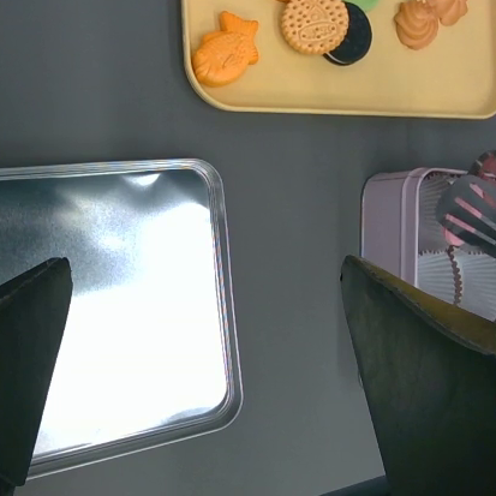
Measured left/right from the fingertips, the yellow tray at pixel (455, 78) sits 22.2 centimetres to the right.
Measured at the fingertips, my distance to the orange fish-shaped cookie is 20.9 centimetres.
